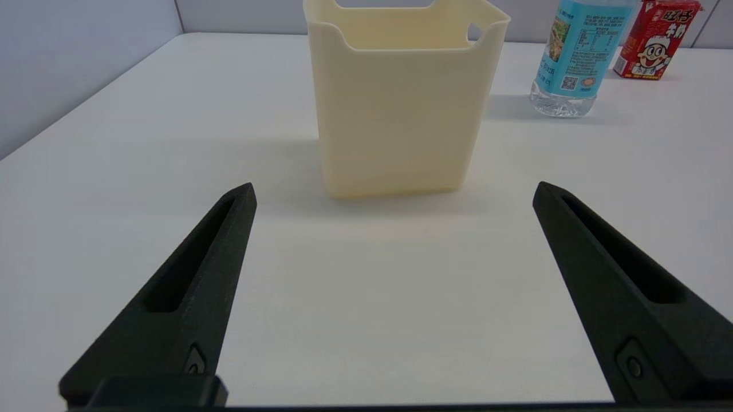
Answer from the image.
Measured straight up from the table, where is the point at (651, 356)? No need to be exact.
It's 11 cm up.
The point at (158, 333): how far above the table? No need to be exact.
Its height is 11 cm.
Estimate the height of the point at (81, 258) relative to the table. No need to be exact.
Its height is 0 cm.
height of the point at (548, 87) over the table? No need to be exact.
Its height is 3 cm.
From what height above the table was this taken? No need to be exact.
The camera is at 18 cm.
